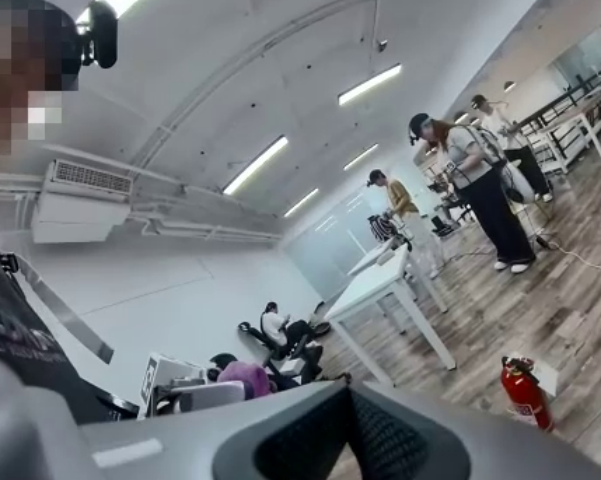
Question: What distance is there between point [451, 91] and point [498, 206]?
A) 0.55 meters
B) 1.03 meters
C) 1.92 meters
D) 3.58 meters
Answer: D

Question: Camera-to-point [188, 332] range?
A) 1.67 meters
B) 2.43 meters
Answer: B

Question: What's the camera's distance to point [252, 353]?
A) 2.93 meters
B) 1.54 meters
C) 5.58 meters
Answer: A

